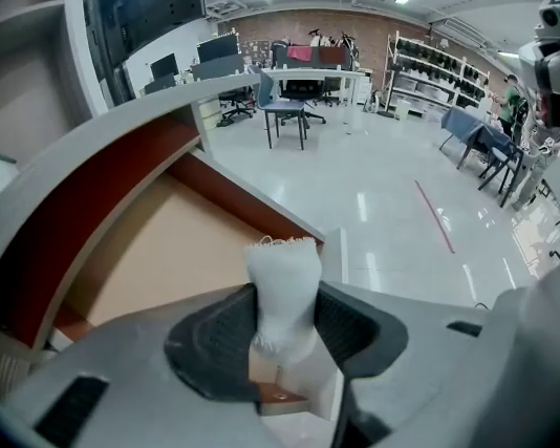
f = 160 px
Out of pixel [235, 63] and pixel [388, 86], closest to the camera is pixel [235, 63].
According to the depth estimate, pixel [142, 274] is 0.1 m from the camera.
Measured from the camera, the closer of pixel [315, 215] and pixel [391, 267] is pixel [391, 267].
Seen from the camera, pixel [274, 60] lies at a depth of 1.4 m.
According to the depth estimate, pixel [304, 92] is 1.7 m from the camera.
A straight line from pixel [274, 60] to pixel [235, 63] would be 0.5 m long.
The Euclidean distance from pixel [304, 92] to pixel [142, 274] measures 2.4 m.
